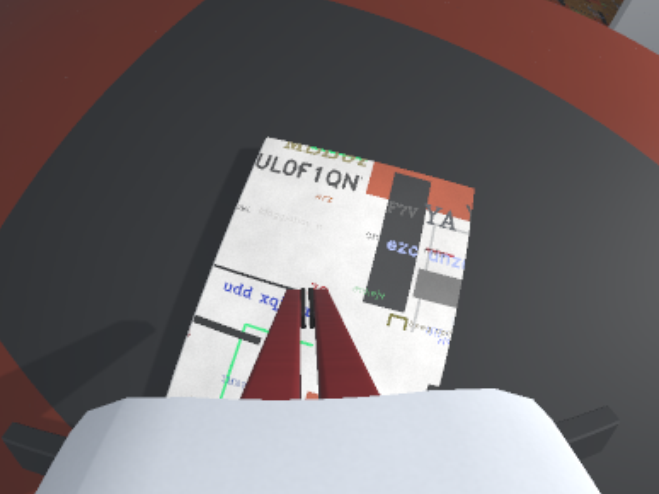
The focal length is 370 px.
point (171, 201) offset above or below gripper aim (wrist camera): 1.2 centimetres up.
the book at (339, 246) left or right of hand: Right.
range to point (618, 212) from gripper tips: 21.7 centimetres.
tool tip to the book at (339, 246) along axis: 5.2 centimetres.
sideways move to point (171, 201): 7.7 centimetres left.
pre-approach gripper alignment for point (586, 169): 18.8 centimetres right, 3.6 centimetres up.
